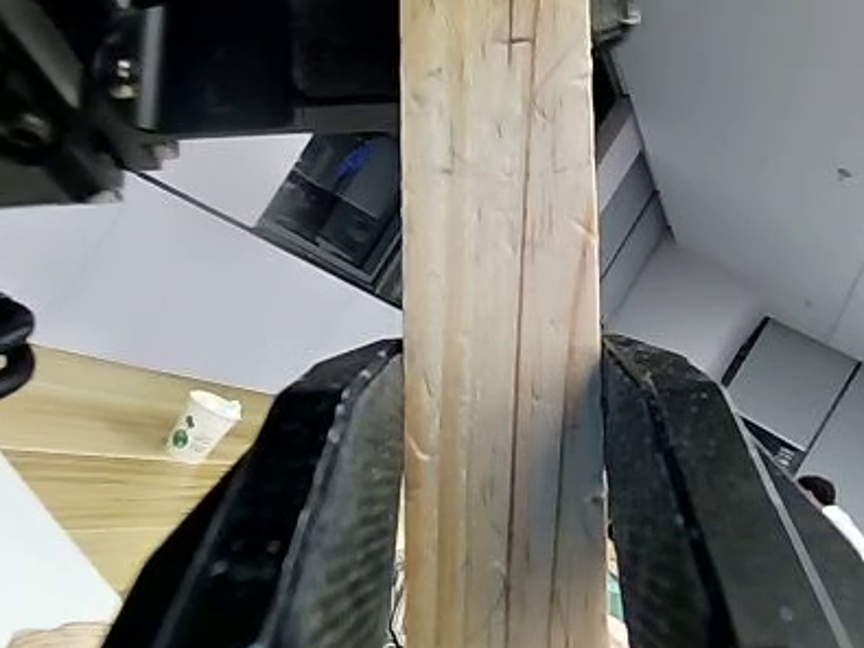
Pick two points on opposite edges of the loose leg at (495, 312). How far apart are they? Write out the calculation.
Physical size ≈ 2.8 cm
Edges: (405, 314), (598, 311)
Size in pixels = sqrt((598 - 405)^2 + (314 - 311)^2) = 193 px
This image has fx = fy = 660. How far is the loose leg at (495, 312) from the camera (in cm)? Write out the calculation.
Distance = focal length * physical size / size in pixels = 660 * 2.8 / 193 = 9.6 cm
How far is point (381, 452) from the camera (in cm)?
8.4
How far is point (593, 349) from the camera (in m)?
0.097
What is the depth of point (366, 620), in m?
0.077
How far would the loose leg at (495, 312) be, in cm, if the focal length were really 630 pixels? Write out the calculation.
Distance = focal length * physical size / size in pixels = 630 * 2.8 / 193 = 9.1 cm
